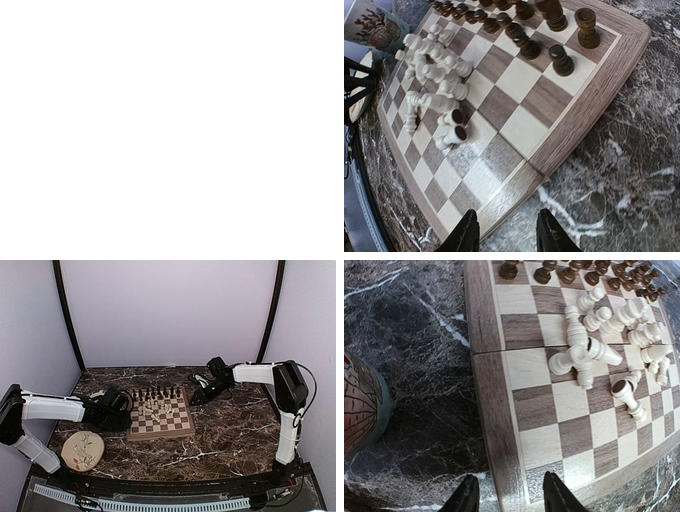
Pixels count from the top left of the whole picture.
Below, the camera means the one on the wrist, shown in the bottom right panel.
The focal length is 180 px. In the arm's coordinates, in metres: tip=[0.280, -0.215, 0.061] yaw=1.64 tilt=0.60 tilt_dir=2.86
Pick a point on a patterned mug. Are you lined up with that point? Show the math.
Patterned mug: at (359, 407)
Where the gripper would land if lowered vertically: (502, 469)
Error right in the picture ≈ -0.087 m
Error up in the picture ≈ 0.041 m
Picture right, in the arm's axes = (cos(yaw), sin(yaw)) = (cos(1.64), sin(1.64)) = (-0.069, 0.998)
Picture up, in the arm's axes = (-sin(yaw), cos(yaw)) = (-0.998, -0.069)
Move = error right · picture right + error up · picture up = -0.087 · (-0.069, 0.998) + 0.041 · (-0.998, -0.069) = (-0.035, -0.090) m
Target = tip + move = (0.280, -0.215) + (-0.035, -0.090) = (0.245, -0.305) m
Distance to move = √((-0.035)² + (-0.090)²) = 0.097 m
Lined up (within 0.02 m)? 0.097 ≥ 0.02, so no
